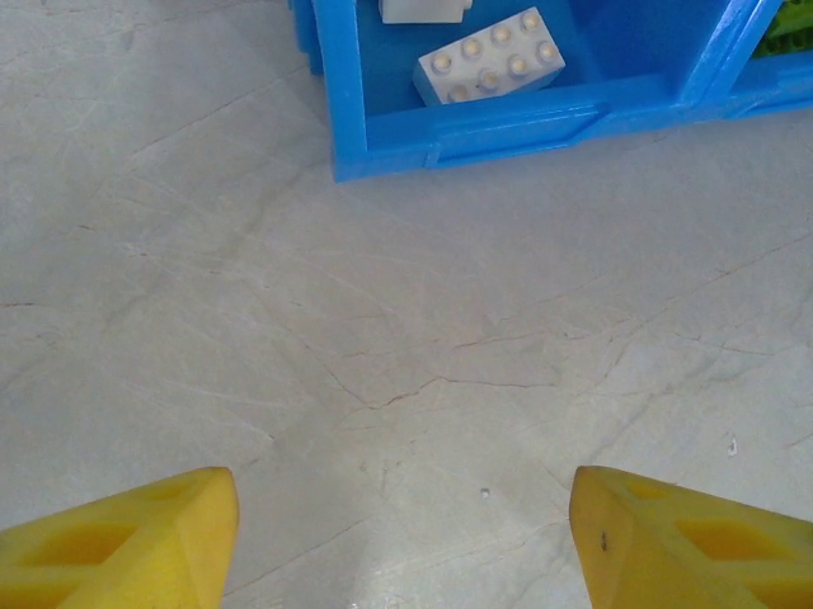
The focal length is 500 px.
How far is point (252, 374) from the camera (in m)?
0.229
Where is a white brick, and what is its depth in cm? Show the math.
Location: (492, 57)
Edges: (423, 97), (552, 39)
Size in pixels = sqrt((552 - 423)^2 + (97 - 39)^2) = 141 px
Actual size: about 6.6 cm
Depth = focal length * actual size / size in pixels = 500 * 6.6 / 141 = 23.4 cm
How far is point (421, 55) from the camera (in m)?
0.242
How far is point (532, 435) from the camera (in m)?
0.246
